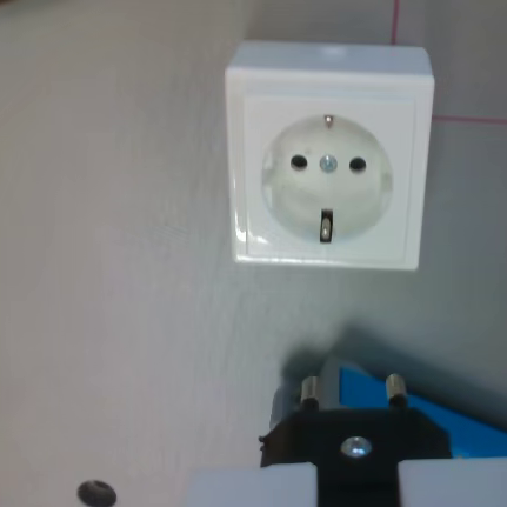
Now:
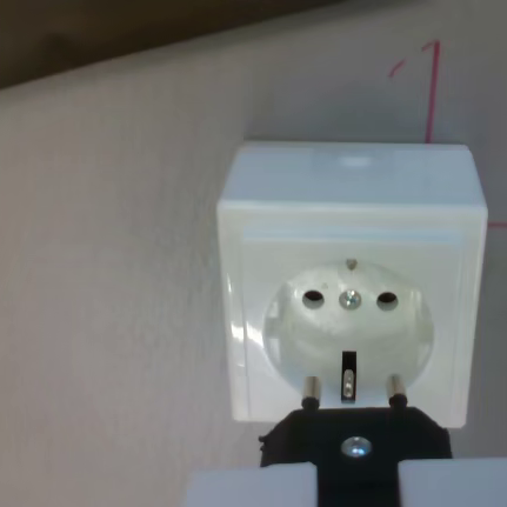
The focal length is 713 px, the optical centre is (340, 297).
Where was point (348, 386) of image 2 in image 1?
[325, 232]
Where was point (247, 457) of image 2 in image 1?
[240, 326]
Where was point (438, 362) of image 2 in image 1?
[396, 208]
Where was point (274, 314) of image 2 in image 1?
[269, 165]
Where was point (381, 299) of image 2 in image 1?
[353, 165]
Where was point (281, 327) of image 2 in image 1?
[274, 181]
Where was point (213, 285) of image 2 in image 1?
[215, 168]
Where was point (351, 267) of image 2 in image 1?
[328, 126]
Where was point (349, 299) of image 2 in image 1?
[328, 163]
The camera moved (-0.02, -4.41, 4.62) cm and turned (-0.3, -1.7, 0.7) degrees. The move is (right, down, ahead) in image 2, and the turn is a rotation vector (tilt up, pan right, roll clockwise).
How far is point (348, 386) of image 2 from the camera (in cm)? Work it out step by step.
In image 1: (325, 232)
Lens distortion: small
Without the rotation = (325, 232) rotated by (0.3, 1.7, -0.7) degrees = (345, 228)
Shift in y = 228 - 386 = -158 px
Pixels from centre = 228 - 297 = -69 px
Depth = (focal length * move down - pixels from centre * move ahead) / shift = (713 * (-4.41) - (-69) * 4.62) / (-158) = (-3144.33 - (-318.78)) / (-158) = -2825.55 / (-158) = 17.9 cm
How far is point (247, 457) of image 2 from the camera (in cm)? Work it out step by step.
In image 1: (240, 326)
Lens distortion: small
Without the rotation = (240, 326) rotated by (0.3, 1.7, -0.7) degrees = (262, 323)
Shift in y = 323 - 457 = -134 px
Pixels from centre = 323 - 297 = 26 px
Depth = (focal length * move down - pixels from centre * move ahead) / shift = (713 * (-4.41) - 26 * 4.62) / (-134) = (-3144.33 - 120.12) / (-134) = -3264.45 / (-134) = 24.4 cm
